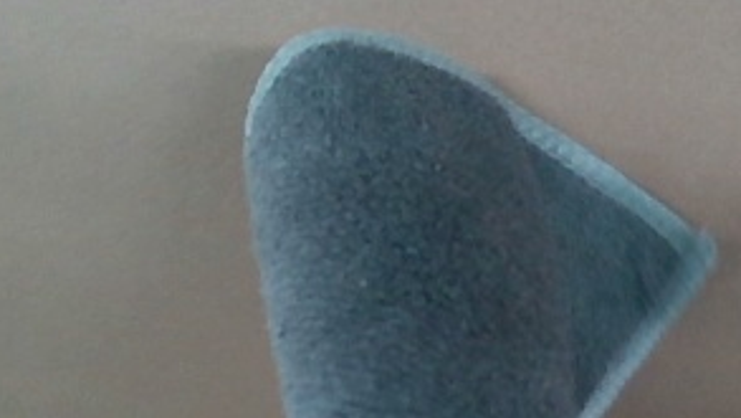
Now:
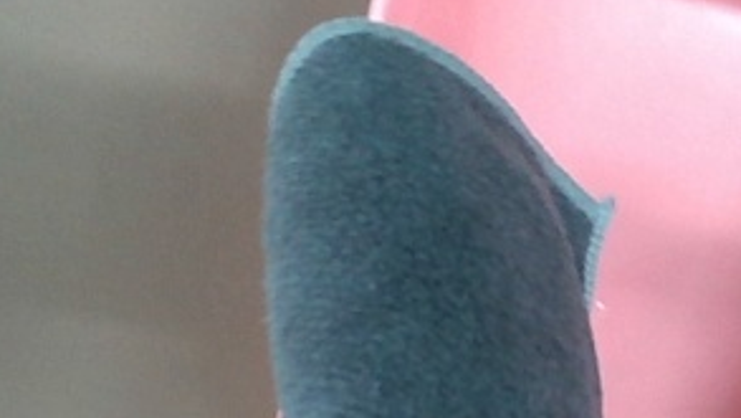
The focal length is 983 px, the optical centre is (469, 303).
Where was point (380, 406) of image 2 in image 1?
moved
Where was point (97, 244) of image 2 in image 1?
out of view
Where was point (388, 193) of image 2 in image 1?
moved
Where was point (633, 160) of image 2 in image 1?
out of view
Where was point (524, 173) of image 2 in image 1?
moved
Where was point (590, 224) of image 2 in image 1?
moved
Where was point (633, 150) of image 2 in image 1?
out of view
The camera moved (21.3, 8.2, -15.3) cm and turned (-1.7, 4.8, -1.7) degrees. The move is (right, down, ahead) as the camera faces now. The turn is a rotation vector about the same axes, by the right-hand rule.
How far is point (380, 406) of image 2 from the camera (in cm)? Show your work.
Match in image 1: it moved, so can't triangulate
Estimated depth ≈ 13.1 cm
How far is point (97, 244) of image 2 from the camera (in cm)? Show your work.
Match in image 1: out of view, so can't triangulate
Estimated depth ≈ 42.1 cm
